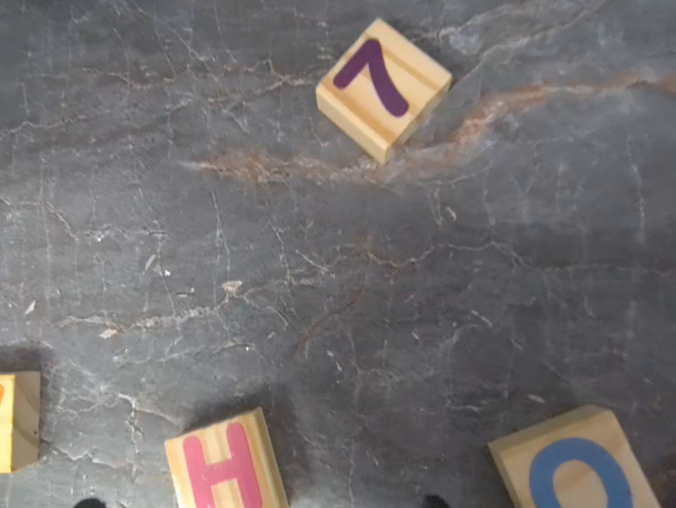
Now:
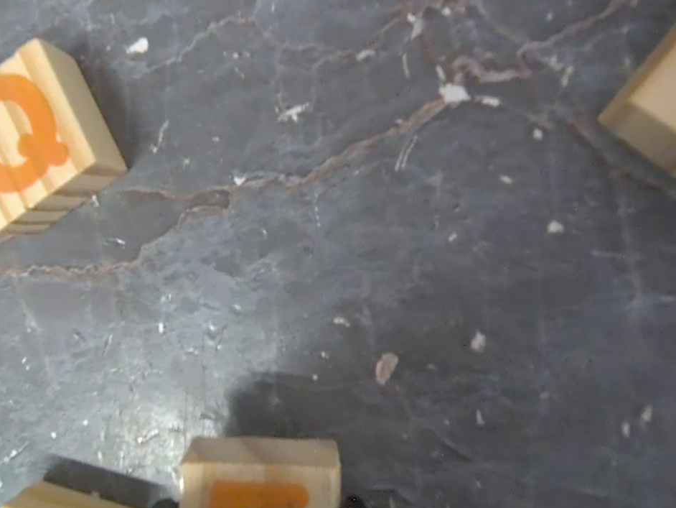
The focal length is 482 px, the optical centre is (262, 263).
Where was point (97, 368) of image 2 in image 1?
out of view
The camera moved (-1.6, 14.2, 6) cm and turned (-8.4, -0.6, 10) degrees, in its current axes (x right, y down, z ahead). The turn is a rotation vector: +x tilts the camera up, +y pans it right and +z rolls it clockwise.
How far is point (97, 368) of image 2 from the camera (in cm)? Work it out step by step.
In image 1: out of view, so can't triangulate
Estimated depth ~ 12.0 cm
